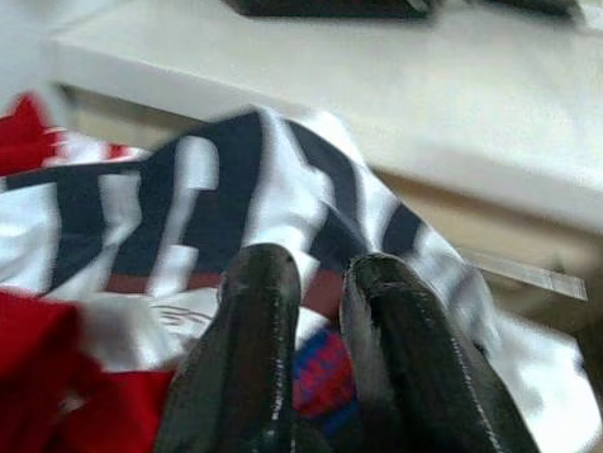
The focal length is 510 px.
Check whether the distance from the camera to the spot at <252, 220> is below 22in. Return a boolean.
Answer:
True
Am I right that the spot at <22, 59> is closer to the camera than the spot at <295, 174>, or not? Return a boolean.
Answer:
False
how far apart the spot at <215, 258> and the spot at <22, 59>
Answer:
They're about 9.5in apart.
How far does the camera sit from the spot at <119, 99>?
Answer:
I'd say 16.6in.
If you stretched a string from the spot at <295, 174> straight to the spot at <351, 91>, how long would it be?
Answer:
Straight line: 7.8in.
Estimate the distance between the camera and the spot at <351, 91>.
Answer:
Maybe 16.5in.
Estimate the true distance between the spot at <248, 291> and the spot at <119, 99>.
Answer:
approx 15.5in
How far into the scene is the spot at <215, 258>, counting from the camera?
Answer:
Around 9.0in.
